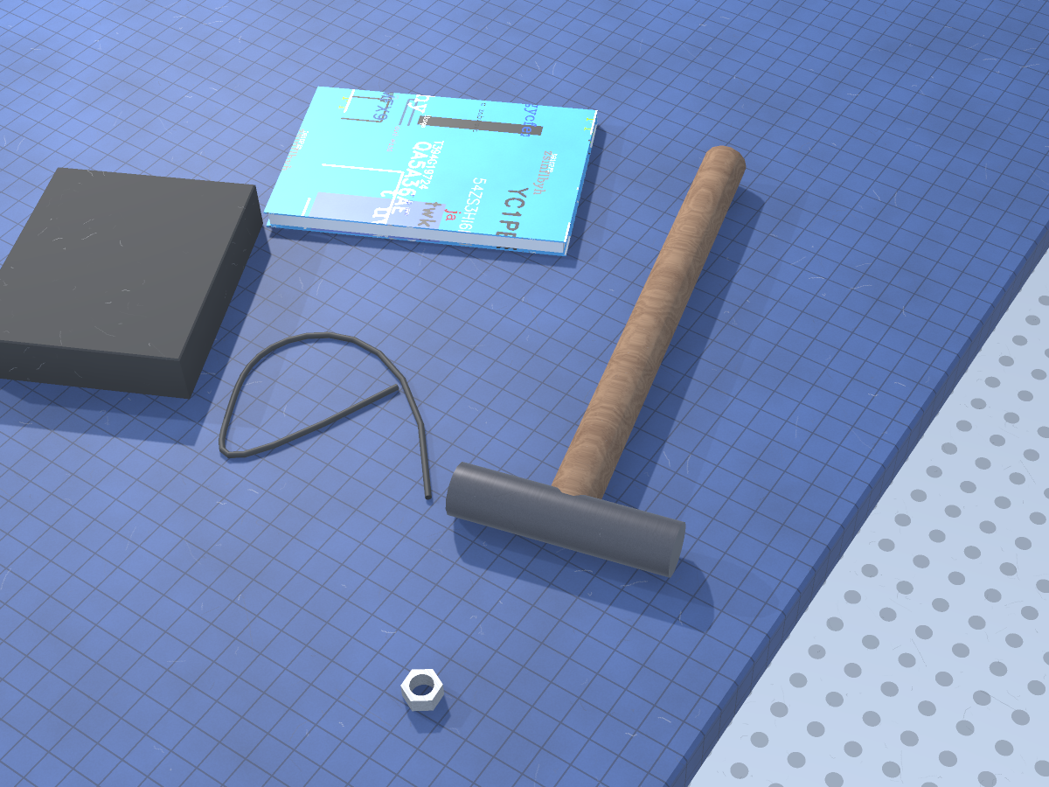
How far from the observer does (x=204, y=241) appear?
86.9 centimetres

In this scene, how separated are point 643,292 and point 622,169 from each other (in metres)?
0.128

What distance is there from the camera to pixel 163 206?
2.919ft

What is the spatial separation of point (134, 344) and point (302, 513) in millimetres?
129

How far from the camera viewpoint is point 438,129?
0.959 m

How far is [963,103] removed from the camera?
3.208 feet

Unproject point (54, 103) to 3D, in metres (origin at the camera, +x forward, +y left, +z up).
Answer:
(1.006, 0.294, 0.181)

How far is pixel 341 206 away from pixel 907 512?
96.4 cm

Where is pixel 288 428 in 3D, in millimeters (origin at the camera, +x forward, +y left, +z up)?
(817, 120, -18)

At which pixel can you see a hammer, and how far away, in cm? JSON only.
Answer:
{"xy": [614, 410], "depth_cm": 78.5}

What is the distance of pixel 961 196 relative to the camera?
0.921 meters

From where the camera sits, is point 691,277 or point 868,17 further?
point 868,17

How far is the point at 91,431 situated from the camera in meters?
0.820

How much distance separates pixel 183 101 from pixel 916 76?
45.6 centimetres

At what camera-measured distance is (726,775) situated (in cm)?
149.9

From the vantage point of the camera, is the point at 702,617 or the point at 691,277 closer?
the point at 702,617

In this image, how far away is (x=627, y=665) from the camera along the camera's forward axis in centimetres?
71.6

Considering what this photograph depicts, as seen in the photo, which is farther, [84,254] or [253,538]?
[84,254]
